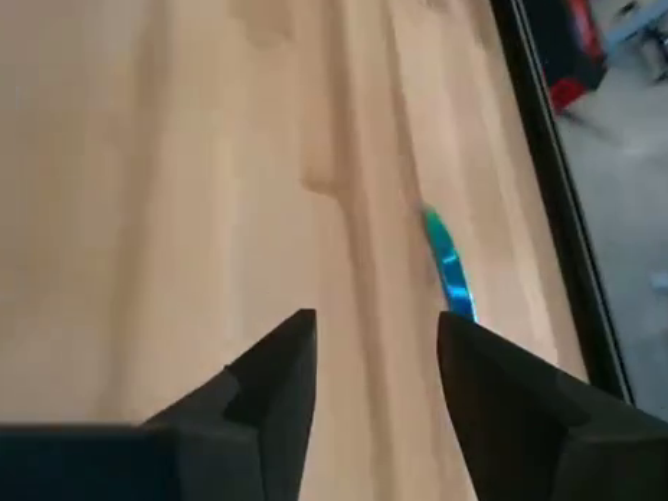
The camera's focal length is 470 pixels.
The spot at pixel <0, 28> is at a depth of nineteen centimetres.
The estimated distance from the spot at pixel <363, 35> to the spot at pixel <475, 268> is seventeen centimetres.
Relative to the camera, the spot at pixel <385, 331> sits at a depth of twenty-four centimetres.
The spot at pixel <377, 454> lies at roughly twenty-one centimetres from the camera.
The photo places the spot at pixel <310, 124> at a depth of twenty-six centimetres.
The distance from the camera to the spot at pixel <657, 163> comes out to two hundred sixty-nine centimetres.
